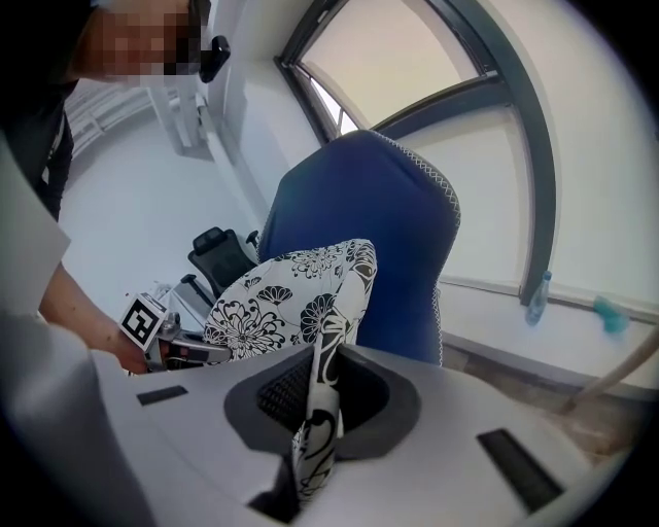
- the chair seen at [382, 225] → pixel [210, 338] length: 0.341m.
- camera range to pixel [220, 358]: 0.200m.
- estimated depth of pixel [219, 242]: 1.141m.
